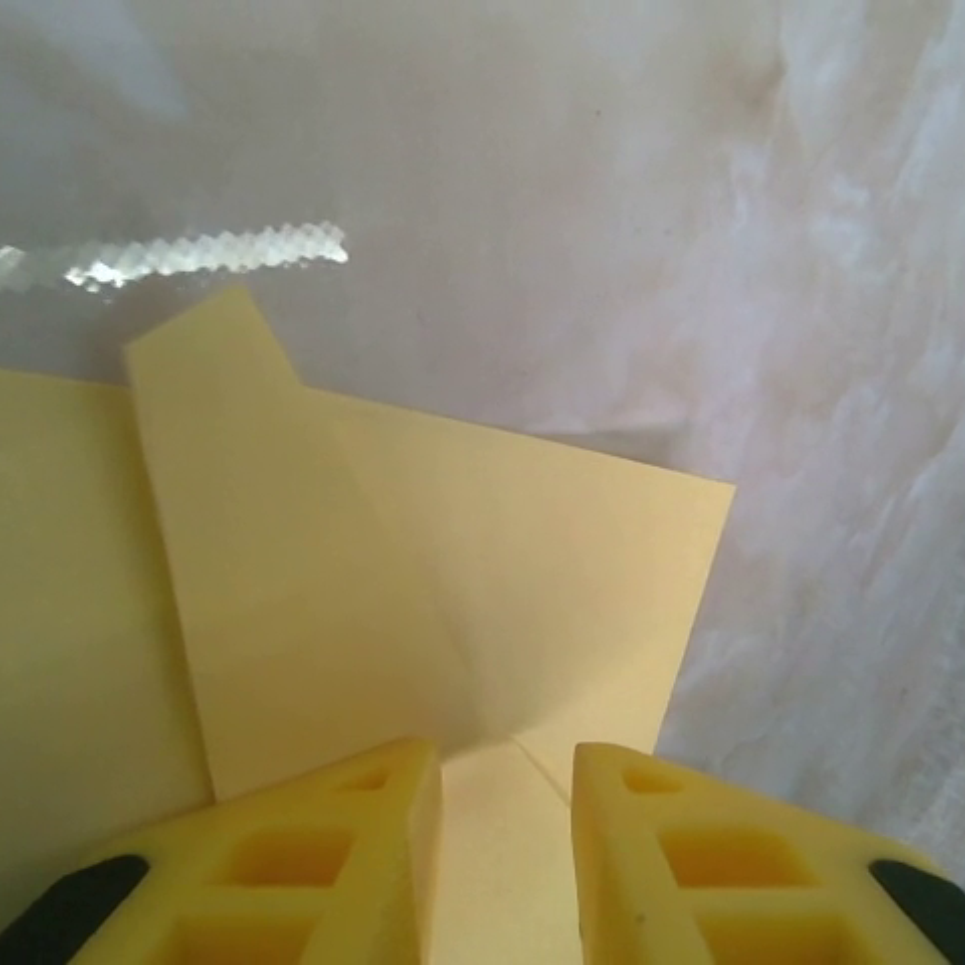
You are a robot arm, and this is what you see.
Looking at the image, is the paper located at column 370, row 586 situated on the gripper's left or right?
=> I'd say left.
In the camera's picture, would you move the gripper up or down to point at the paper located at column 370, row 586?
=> That's a move up.
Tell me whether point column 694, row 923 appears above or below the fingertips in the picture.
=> In the picture, point column 694, row 923 is below the fingertips.
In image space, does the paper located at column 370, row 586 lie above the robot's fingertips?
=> Yes.
